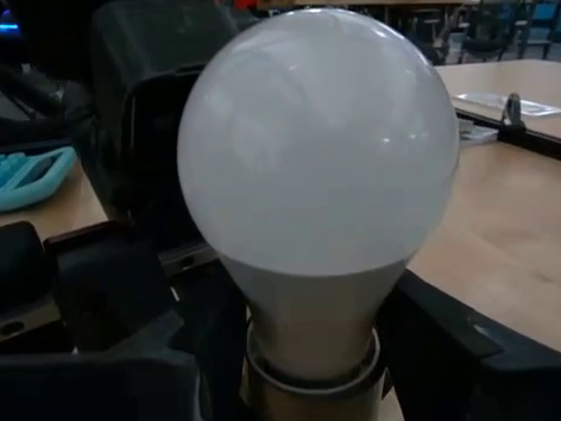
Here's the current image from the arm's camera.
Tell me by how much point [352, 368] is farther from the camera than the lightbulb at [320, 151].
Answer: approx. 31 mm
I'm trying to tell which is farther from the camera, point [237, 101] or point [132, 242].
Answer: point [132, 242]
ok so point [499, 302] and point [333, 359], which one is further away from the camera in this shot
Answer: point [499, 302]
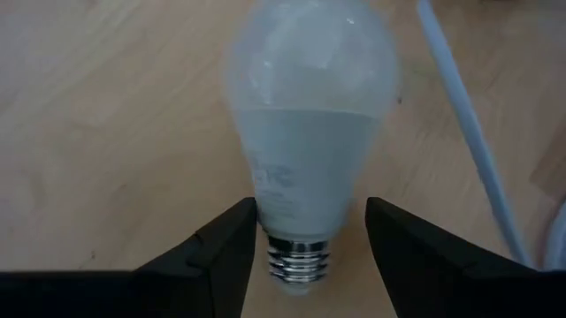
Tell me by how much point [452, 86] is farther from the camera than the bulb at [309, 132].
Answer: approx. 35 mm
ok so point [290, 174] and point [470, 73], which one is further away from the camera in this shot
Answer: point [470, 73]
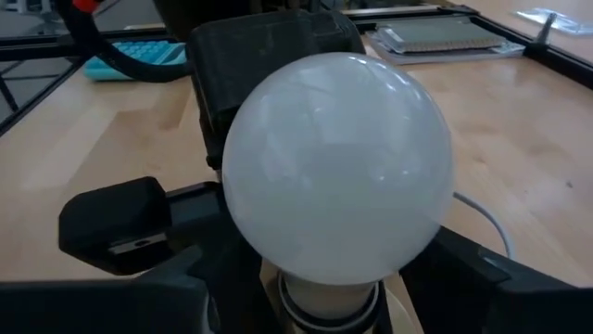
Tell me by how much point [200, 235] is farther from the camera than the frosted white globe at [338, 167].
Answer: approx. 65 mm
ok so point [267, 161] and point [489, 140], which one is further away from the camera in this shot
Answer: point [489, 140]
